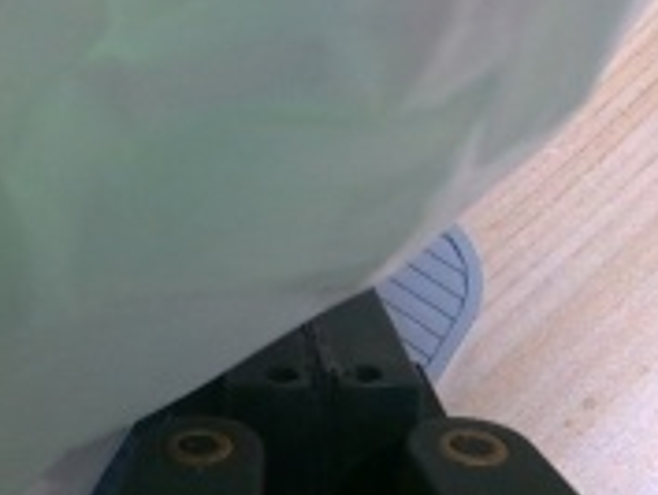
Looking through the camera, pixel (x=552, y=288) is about 0.124 meters away.
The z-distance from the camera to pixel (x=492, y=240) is 0.128 meters.
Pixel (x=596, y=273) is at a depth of 0.125 meters.
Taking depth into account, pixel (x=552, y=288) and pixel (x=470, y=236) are 0.014 meters apart.
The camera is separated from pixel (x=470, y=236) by 0.128 meters.
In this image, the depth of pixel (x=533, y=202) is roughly 0.130 meters.
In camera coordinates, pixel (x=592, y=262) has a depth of 0.126 meters.
